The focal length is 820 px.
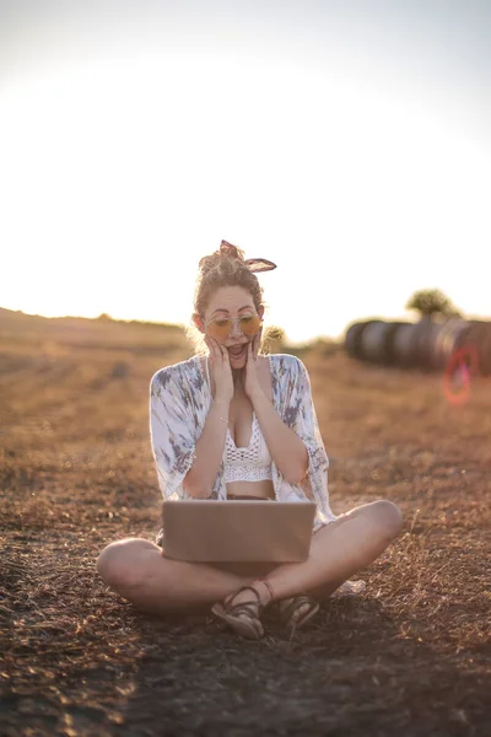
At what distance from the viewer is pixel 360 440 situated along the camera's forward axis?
9.46 metres

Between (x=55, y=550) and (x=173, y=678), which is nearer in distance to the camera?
(x=173, y=678)

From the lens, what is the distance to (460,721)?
220 cm

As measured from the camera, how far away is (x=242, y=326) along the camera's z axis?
3428 millimetres

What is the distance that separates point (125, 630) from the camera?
304 cm

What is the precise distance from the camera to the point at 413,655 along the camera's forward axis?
273cm

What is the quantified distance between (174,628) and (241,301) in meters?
1.33

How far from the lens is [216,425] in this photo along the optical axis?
3.36 metres

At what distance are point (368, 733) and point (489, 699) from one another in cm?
44

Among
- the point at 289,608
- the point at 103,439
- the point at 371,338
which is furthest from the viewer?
the point at 371,338

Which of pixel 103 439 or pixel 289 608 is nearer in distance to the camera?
pixel 289 608

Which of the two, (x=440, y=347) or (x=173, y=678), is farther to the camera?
(x=440, y=347)

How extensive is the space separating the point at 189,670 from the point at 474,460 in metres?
5.47

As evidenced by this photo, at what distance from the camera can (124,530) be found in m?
4.93

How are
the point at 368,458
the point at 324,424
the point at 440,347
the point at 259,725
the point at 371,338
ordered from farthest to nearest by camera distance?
the point at 371,338 → the point at 440,347 → the point at 324,424 → the point at 368,458 → the point at 259,725

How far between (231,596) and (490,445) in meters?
5.97

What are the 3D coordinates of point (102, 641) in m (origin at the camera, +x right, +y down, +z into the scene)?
(-0.51, 0.97, 2.91)

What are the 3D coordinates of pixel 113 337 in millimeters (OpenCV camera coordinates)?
(-5750, -1364, 35750)

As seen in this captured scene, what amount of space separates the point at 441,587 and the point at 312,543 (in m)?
0.82

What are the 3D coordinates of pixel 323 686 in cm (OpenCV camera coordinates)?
(23, 94, 244)

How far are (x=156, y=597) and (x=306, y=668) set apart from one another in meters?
0.73

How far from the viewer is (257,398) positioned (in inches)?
136

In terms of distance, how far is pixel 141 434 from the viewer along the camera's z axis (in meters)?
10.1
